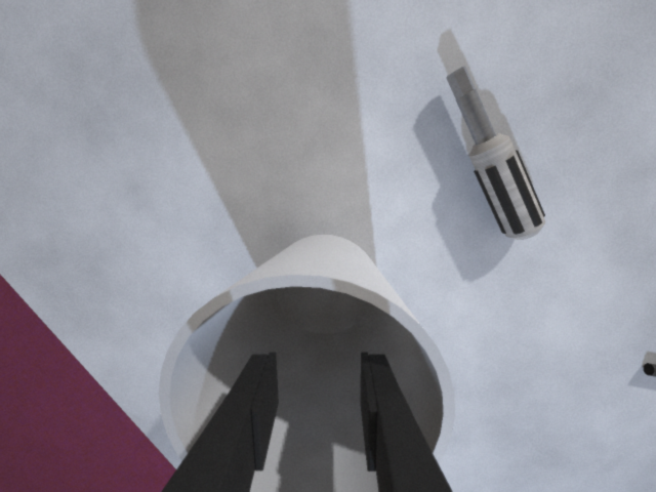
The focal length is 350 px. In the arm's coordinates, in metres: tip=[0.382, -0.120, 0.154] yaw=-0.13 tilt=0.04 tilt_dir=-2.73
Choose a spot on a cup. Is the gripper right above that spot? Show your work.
Cup: pixel (306, 364)
Where the gripper would land: (329, 286)
Gap right in the picture ≈ -0.009 m
Gap up in the picture ≈ -0.029 m
Picture right, in the arm's axes = (cos(yaw), sin(yaw)) = (cos(-0.13), sin(-0.13)) = (0.992, -0.130)
Picture up, in the arm's axes = (-sin(yaw), cos(yaw)) = (0.130, 0.992)
Move = gap right × picture right + gap up × picture up = -0.009 × (0.992, -0.130) + (-0.029) × (0.130, 0.992) = (-0.013, -0.028) m
New position = tip + move = (0.382, -0.120) + (-0.013, -0.028) = (0.369, -0.148) m
Length of the move = √((-0.013)² + (-0.028)²) = 0.031 m
Lined up (within 0.02 m)? 0.031 ≥ 0.02, so no
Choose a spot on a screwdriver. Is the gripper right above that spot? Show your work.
Screwdriver: pixel (497, 166)
Where the gripper would land: (329, 286)
Gap right in the picture ≈ 0.070 m
Gap up in the picture ≈ 0.058 m
Picture right, in the arm's axes = (cos(yaw), sin(yaw)) = (cos(-0.13), sin(-0.13)) = (0.992, -0.130)
Picture up, in the arm's axes = (-sin(yaw), cos(yaw)) = (0.130, 0.992)
Move = gap right × picture right + gap up × picture up = 0.070 × (0.992, -0.130) + 0.058 × (0.130, 0.992) = (0.077, 0.048) m
New position = tip + move = (0.382, -0.120) + (0.077, 0.048) = (0.459, -0.072) m
Length of the move = √(0.077² + 0.048²) = 0.091 m
Lined up (within 0.02 m)? 0.091 ≥ 0.02, so no
